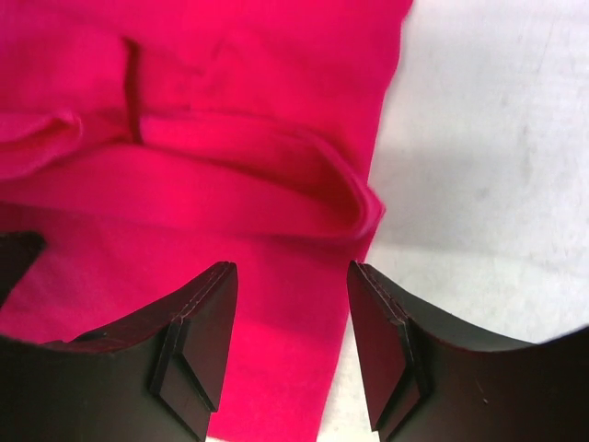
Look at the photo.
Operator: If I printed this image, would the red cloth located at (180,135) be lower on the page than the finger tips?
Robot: no
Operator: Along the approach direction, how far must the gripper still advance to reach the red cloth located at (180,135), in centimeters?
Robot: 4.3 centimeters
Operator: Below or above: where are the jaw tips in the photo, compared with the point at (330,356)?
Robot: above
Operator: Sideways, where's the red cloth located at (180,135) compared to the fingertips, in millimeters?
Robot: 44 millimeters to the left
